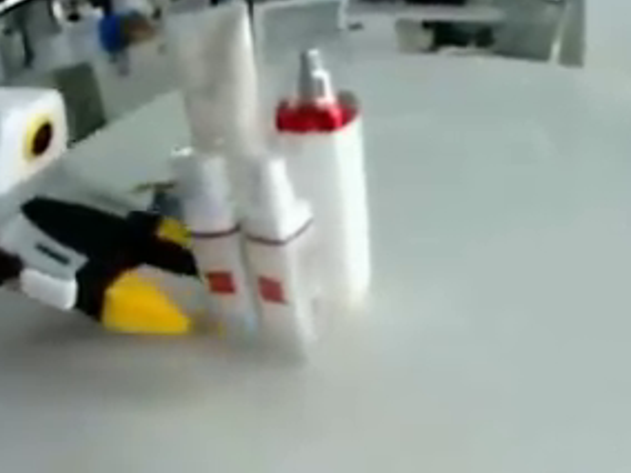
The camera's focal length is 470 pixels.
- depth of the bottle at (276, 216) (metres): 0.208
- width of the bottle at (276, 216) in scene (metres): 0.028
